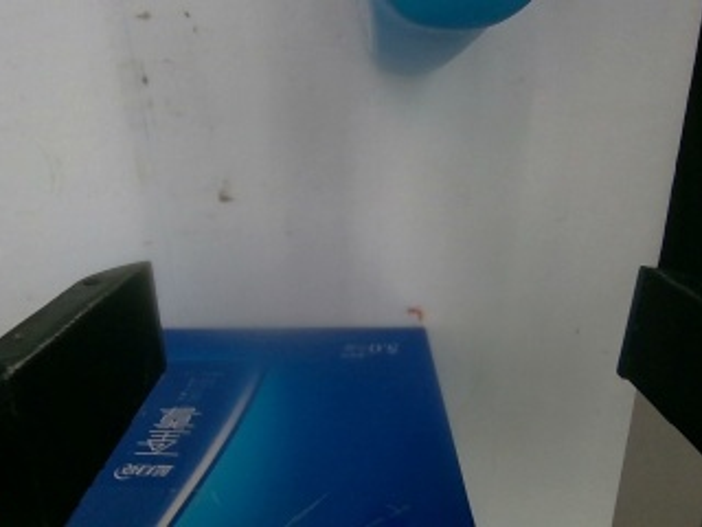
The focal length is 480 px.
Query: what is distance of the box at pixel x=295, y=438 to the camera
Use cm. Tell me briefly.
Result: Looking through the camera, the box at pixel x=295, y=438 is about 20.3 cm away.
Query: What's the camera's distance to the spot at x=327, y=323, in cm? Tell me briefly.
Result: The distance from the camera to the spot at x=327, y=323 is 30.3 cm.
Query: how far away is the spot at x=253, y=170 from the box at pixel x=295, y=438
Use cm. Tell me briefly.
Result: The Euclidean distance from the box at pixel x=295, y=438 to the spot at x=253, y=170 measures 14.9 cm.
Query: How far away does the spot at x=496, y=337 sit from the point where this was shot, in cm? Tell me briefly.
Result: The spot at x=496, y=337 lies at roughly 30.4 cm from the camera.
Query: Roughly how much farther back than the spot at x=652, y=244 is the spot at x=463, y=462, in cm? Tell me briefly.
Result: Relative to the spot at x=652, y=244, the spot at x=463, y=462 is further back by 5.4 cm.
Query: If I'm looking through this camera, how far away is the spot at x=253, y=170, in cm? Tell me briefly.
Result: In this image, the depth of the spot at x=253, y=170 is roughly 27.3 cm.
